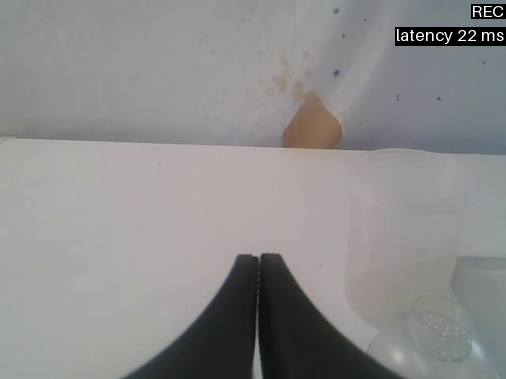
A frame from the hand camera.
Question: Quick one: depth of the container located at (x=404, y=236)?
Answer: about 29.8 cm

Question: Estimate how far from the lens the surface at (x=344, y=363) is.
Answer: about 6.4 cm

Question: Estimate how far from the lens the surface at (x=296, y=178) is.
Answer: about 62.3 cm

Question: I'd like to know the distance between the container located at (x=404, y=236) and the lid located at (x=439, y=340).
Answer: about 7.4 cm

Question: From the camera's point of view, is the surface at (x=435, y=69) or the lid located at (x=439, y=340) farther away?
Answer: the surface at (x=435, y=69)

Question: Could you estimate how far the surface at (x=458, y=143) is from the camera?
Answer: about 72.4 cm

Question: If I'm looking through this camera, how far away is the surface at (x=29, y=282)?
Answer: about 41.3 cm

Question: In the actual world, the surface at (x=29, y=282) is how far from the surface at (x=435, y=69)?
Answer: about 66.6 cm

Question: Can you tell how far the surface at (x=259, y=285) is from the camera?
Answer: about 9.6 cm

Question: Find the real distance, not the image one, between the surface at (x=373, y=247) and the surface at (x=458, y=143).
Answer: about 50.8 cm

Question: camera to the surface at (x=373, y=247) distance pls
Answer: about 31.7 cm

